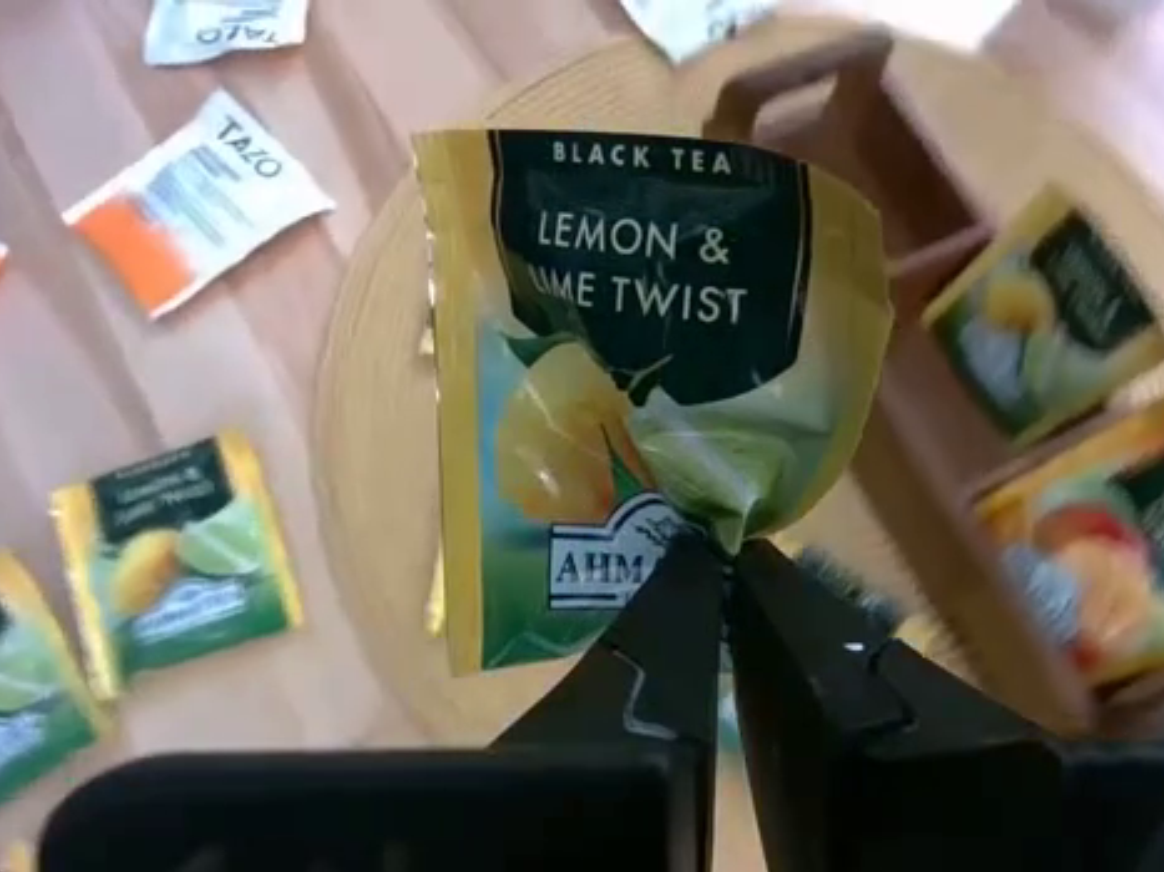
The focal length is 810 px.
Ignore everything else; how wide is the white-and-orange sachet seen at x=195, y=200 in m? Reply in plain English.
The white-and-orange sachet seen at x=195, y=200 has a width of 0.08 metres.
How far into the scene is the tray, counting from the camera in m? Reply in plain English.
The tray appears at a camera distance of 0.26 metres.
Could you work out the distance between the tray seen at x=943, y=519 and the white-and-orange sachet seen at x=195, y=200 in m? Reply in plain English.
The segment joining the tray and the white-and-orange sachet seen at x=195, y=200 has a length of 0.30 metres.
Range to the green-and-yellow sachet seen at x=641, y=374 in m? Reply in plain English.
The green-and-yellow sachet seen at x=641, y=374 sits 0.10 metres from the camera.
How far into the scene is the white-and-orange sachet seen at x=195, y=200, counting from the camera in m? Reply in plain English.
The camera sees the white-and-orange sachet seen at x=195, y=200 at a depth of 0.32 metres.
